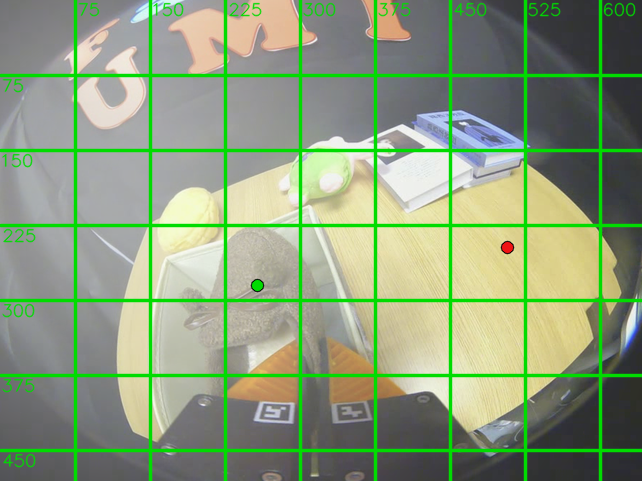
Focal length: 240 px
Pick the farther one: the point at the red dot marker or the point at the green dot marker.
the point at the red dot marker
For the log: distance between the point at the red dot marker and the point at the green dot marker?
380mm
